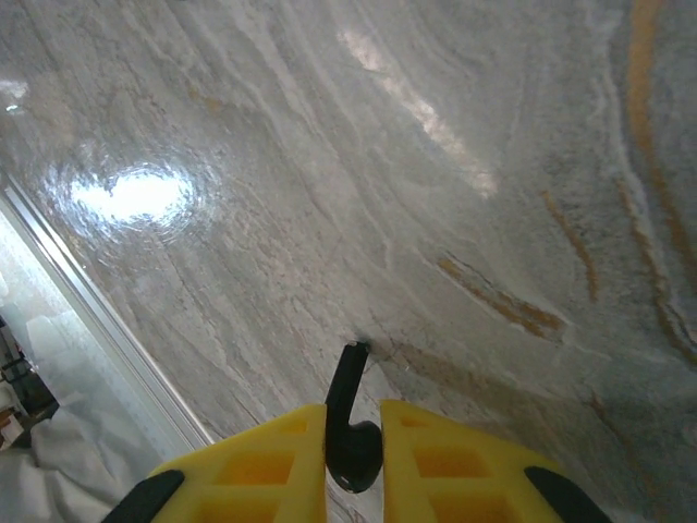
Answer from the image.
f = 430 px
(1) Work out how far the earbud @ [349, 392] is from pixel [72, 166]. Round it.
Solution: 6 in
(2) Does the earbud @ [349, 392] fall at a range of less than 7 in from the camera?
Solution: yes
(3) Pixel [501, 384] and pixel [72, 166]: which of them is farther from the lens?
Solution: pixel [72, 166]
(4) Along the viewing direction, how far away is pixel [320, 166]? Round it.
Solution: 3 in
